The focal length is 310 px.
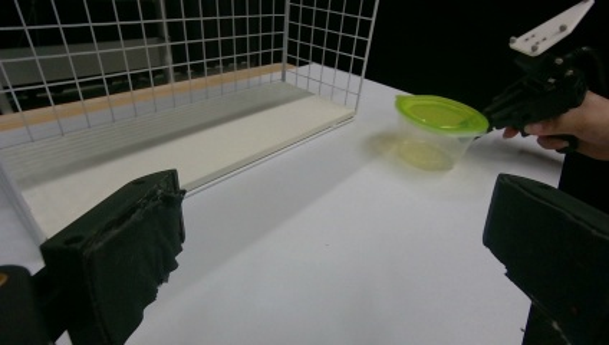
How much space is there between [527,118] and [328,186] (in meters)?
0.258

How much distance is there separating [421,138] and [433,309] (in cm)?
21.1

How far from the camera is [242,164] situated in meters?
0.330

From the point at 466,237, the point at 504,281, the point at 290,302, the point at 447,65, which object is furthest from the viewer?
the point at 447,65

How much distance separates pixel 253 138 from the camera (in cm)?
36.7

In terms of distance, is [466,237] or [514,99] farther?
[514,99]

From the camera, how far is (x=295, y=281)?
0.742ft

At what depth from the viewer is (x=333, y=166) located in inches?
14.30

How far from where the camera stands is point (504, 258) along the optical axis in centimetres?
8.2

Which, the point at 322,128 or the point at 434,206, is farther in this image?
the point at 322,128

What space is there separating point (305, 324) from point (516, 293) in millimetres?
166

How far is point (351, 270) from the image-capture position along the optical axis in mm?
239

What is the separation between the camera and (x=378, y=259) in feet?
0.825

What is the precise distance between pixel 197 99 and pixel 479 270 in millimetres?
416

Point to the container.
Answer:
[438,120]

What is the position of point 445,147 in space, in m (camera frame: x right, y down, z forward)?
(0.167, -0.030, 0.367)

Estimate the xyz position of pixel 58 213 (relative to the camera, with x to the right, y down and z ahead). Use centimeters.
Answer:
(-18.8, 3.1, 23.6)

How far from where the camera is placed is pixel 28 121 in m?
0.386
